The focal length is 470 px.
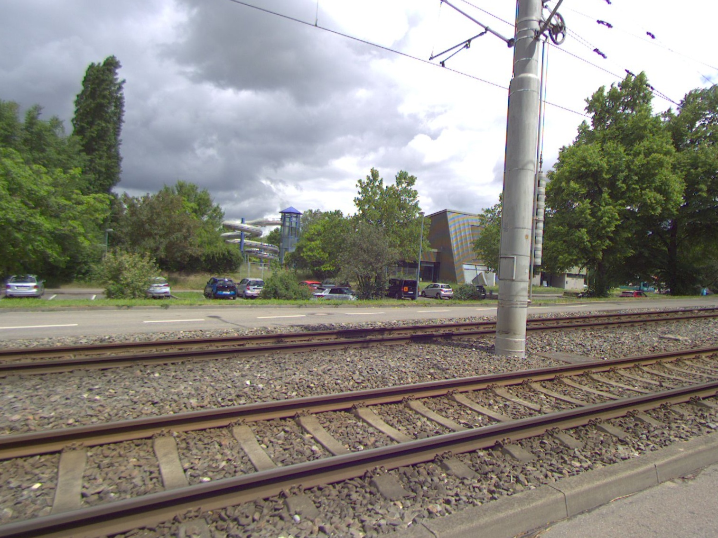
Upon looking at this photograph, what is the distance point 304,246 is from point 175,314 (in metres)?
36.6

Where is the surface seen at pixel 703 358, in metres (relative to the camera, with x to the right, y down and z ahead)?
(6.24, 1.55, 8.10)

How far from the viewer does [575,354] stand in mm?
8087

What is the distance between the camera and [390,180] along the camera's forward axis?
4203 cm

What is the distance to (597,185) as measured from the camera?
28.4 m

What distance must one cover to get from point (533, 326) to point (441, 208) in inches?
2185

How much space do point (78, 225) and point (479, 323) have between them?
61.3ft

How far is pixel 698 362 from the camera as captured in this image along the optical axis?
7715 mm

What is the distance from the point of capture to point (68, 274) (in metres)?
37.9

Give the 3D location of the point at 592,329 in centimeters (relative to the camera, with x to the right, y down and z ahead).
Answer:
(543, 136, 1055)

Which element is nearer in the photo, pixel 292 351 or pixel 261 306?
pixel 292 351

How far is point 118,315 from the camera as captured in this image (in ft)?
42.4

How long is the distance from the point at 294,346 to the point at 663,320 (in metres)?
11.2

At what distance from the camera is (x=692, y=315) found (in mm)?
14246

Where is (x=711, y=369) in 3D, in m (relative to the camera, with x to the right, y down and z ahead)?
(5.72, 1.57, 7.25)

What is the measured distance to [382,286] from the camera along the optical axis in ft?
90.8

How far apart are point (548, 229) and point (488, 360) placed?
73.2 ft

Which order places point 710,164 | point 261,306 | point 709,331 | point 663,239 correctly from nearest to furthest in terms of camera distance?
1. point 709,331
2. point 261,306
3. point 710,164
4. point 663,239

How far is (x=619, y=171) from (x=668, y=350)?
2028cm

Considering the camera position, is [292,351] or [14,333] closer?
[292,351]

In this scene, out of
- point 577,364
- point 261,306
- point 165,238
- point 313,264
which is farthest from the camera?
point 313,264

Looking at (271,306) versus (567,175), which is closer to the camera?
(271,306)

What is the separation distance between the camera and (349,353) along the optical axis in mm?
7273
